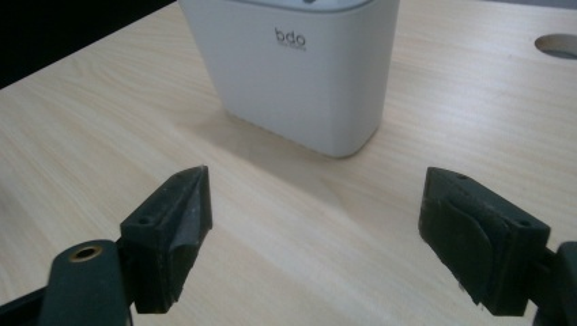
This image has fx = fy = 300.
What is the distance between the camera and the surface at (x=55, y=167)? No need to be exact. 27 cm
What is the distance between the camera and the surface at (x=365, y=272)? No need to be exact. 17 cm
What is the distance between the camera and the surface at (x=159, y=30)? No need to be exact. 44 cm
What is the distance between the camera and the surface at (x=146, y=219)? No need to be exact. 7 cm
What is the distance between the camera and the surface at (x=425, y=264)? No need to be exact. 17 cm
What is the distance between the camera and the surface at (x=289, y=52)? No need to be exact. 17 cm
